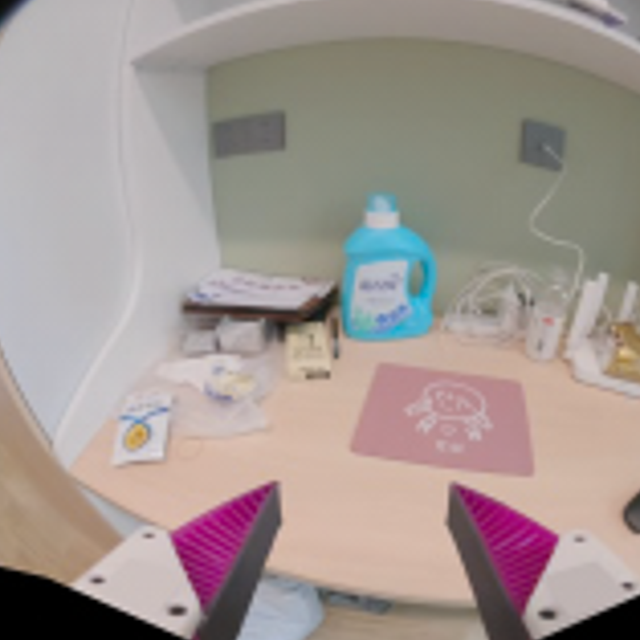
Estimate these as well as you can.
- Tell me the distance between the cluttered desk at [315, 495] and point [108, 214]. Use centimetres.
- 54.6cm
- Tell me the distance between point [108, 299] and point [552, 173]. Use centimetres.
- 84.8cm
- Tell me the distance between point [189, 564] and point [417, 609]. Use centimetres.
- 110.6cm
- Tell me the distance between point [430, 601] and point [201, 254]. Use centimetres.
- 78.1cm
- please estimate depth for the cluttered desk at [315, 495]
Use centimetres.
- 40.2cm
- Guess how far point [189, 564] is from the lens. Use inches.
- 3.3in
